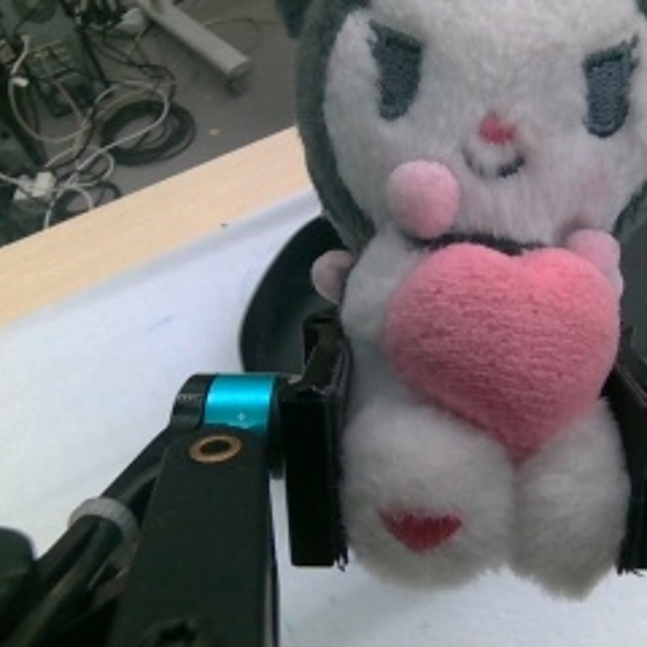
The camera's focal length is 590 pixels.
- If you read the image row by row starting at the top edge, which of the plush toy or the pink heart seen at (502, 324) comes up first?
- the plush toy
- If y coordinates were measured upward from the bottom edge of the photo, which of the plush toy or the pink heart would have the larger y?
- the plush toy
- If this image were split down the middle into two tiles, which tile would lack the pink heart, right or left?
- left
